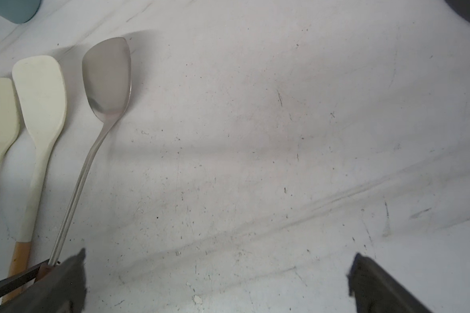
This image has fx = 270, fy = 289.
If the hand keeps moving straight where it points, how far until the fingertips are level with the light wooden handle @ (21, 253)? (Unit: centimeters) 16.0 cm
how far left-right is the light wooden handle @ (21, 253) relative to the hand
(Unit: centimeters) 24.5 cm to the left
